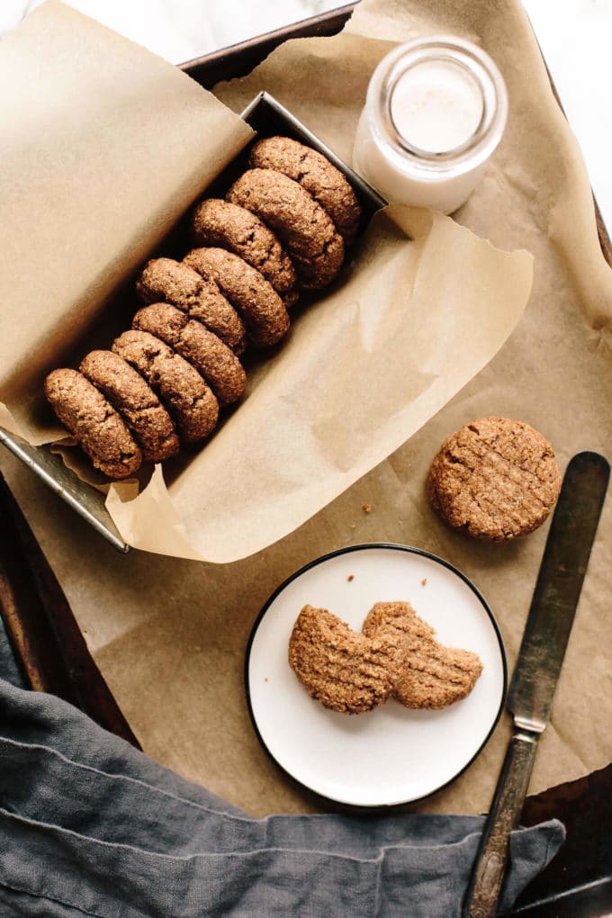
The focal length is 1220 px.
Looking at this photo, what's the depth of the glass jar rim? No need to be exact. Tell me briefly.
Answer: Estimated at 557 millimeters.
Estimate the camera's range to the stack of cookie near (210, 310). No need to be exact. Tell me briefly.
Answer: Depth: 565 millimeters.
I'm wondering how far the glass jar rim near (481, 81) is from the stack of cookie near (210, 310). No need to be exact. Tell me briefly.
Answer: Roughly 162 millimeters.
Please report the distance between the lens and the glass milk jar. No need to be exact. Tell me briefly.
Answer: 565 millimeters from the camera.
